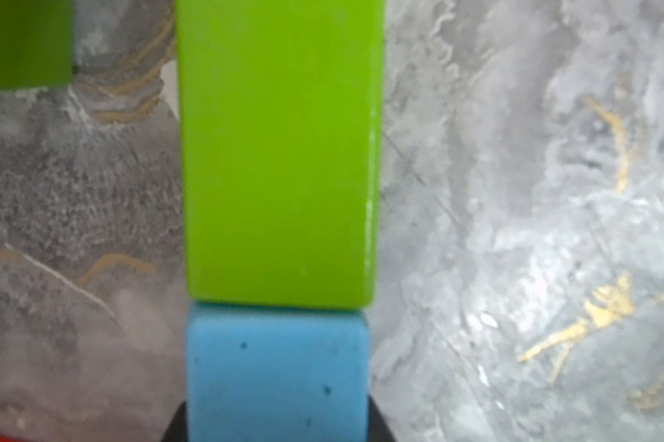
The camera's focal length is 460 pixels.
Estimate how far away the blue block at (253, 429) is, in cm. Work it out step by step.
True size ≈ 2.8 cm
Edge pixels: (187, 429), (367, 429)
Size in pixels = 367 − 187 = 180 px
Distance = focal length × true size / size in pixels = 460 × 2.8 / 180 = 7.2 cm
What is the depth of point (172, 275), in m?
0.10
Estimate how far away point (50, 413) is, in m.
0.11
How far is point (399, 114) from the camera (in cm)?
8.9
